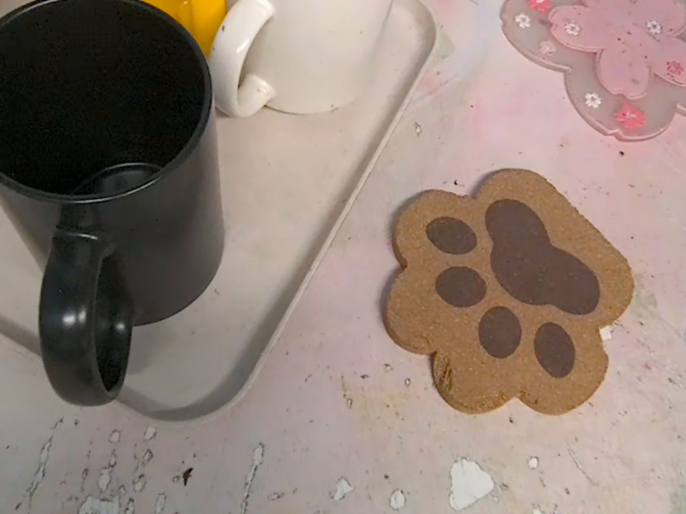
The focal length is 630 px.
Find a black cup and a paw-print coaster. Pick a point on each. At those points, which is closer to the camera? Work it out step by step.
Black cup: pixel (83, 86), depth ≈ 25.2 cm
Paw-print coaster: pixel (514, 281), depth ≈ 30.9 cm
Compare the depths: 25.2 < 30.9
Closer to the camera: black cup
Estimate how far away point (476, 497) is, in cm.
26.6
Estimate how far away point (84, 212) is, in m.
0.194
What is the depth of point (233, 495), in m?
0.254
